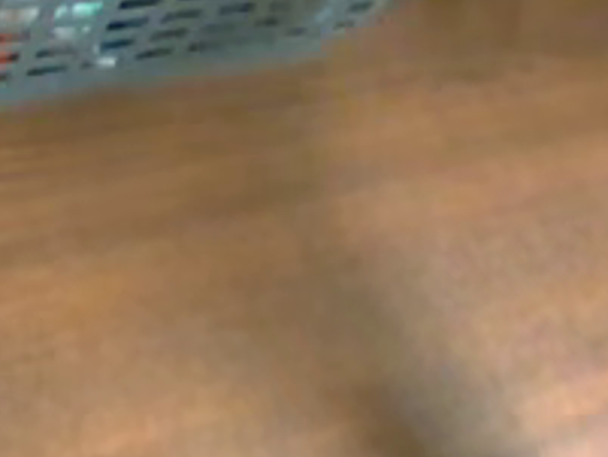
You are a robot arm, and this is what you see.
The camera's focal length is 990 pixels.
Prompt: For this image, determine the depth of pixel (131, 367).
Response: Approximately 563 mm.

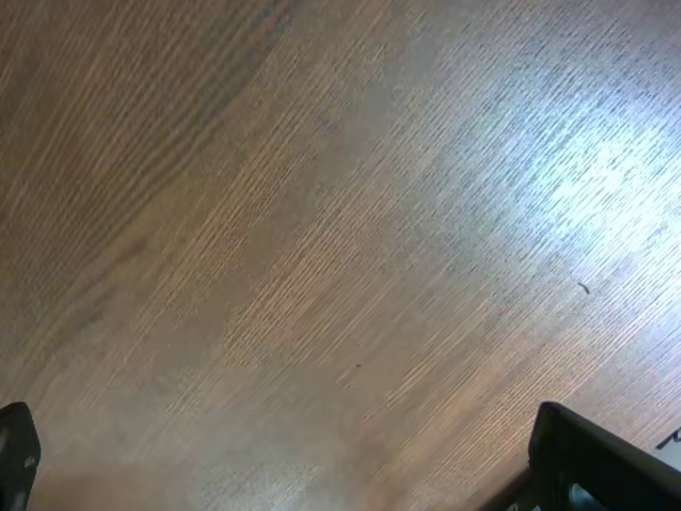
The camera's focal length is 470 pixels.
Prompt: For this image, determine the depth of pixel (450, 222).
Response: Approximately 271 mm.

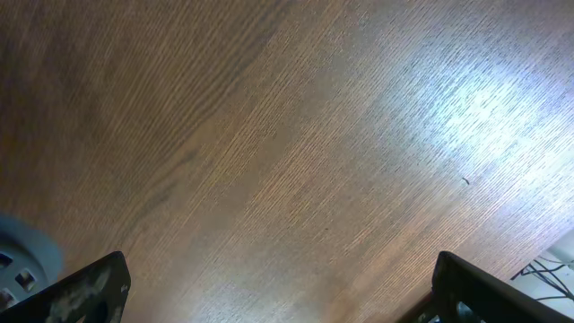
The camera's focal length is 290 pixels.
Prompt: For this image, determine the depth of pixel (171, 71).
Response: Approximately 232 mm.

